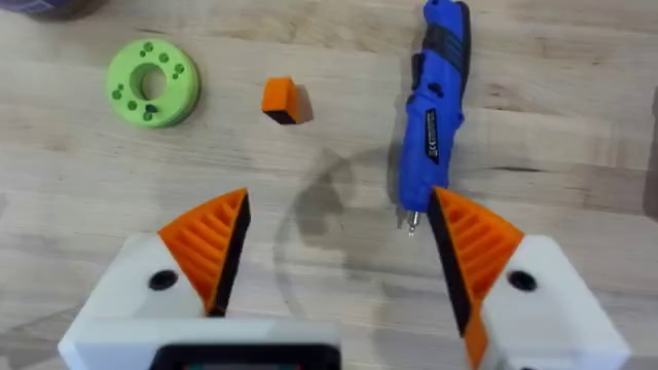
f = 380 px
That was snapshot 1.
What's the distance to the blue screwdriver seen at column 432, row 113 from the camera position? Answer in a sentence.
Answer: The distance between the lens and the blue screwdriver seen at column 432, row 113 is 34.7 centimetres.
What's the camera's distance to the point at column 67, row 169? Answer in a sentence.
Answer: The estimated depth of the point at column 67, row 169 from the camera is 40.1 centimetres.
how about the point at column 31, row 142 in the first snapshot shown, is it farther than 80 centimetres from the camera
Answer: No.
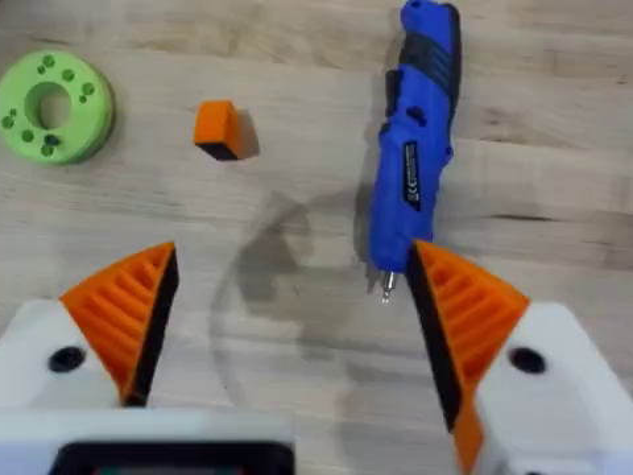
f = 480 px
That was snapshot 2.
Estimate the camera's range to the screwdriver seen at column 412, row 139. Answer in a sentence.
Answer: From where the picture was taken, the screwdriver seen at column 412, row 139 is about 35.2 centimetres away.
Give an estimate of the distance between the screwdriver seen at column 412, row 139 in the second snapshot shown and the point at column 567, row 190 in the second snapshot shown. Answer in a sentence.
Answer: Going straight from the screwdriver seen at column 412, row 139 in the second snapshot shown to the point at column 567, row 190 in the second snapshot shown covers 14.4 centimetres.
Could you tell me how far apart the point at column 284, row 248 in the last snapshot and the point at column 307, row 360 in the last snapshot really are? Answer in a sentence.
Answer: Measured in 3D, the distance from the point at column 284, row 248 in the last snapshot to the point at column 307, row 360 in the last snapshot is 9.4 centimetres.
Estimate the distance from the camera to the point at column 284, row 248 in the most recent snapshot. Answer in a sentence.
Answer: From where the picture was taken, the point at column 284, row 248 in the most recent snapshot is about 39.3 centimetres away.
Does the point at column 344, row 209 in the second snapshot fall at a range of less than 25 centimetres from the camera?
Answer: No.
